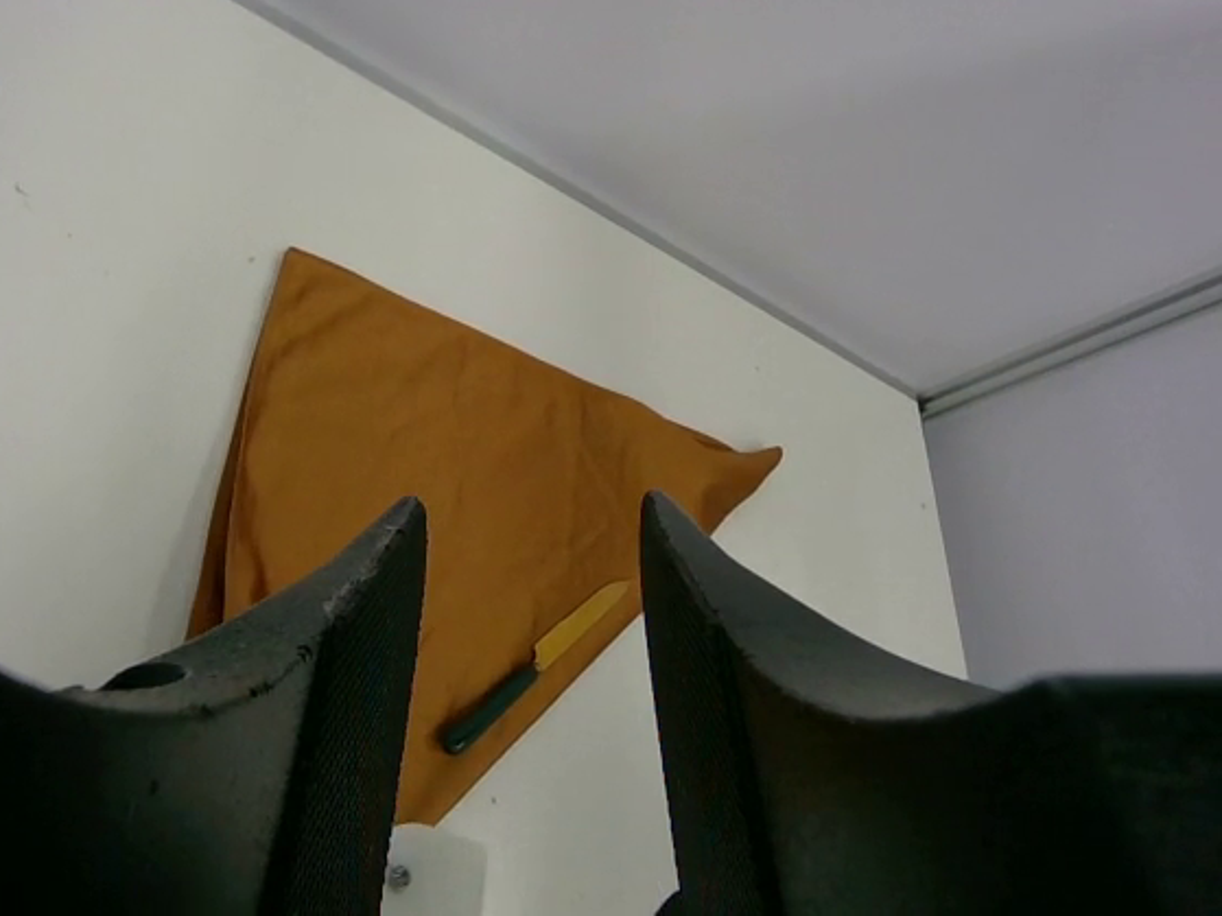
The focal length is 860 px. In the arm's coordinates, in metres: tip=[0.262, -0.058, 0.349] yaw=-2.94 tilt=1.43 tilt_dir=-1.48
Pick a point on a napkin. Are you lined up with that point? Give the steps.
Napkin: pixel (416, 444)
Where the gripper would land, going straight down: (91, 734)
Error right in the image ≈ 0.155 m
Error up in the image ≈ 0.191 m
Image right, in the arm's axes = (cos(yaw), sin(yaw)) = (cos(-2.94), sin(-2.94)) = (-0.980, -0.200)
Image up, in the arm's axes = (-sin(yaw), cos(yaw)) = (0.200, -0.980)
Move = error right · image right + error up · image up = 0.155 · (-0.980, -0.200) + 0.191 · (0.200, -0.980) = (-0.114, -0.218) m
New position = tip + move = (0.262, -0.058) + (-0.114, -0.218) = (0.148, -0.276) m
Distance to move = √((-0.114)² + (-0.218)²) = 0.246 m
Lined up (within 0.02 m)? 0.246 ≥ 0.02, so no
